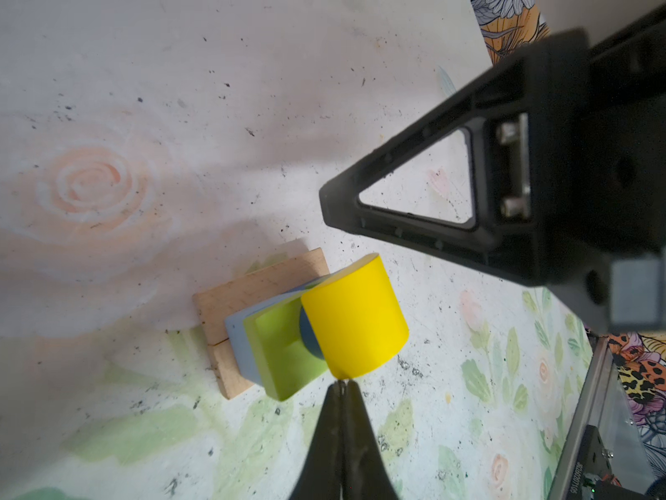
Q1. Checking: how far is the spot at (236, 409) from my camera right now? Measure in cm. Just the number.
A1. 14.9

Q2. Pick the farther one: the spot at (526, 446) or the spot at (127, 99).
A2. spot at (526, 446)

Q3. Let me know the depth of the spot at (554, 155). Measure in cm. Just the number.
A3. 7.3

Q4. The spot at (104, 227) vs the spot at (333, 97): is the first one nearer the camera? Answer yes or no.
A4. Yes

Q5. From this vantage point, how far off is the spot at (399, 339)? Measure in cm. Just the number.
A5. 9.6

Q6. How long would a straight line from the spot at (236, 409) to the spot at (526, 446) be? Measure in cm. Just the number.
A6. 32.0

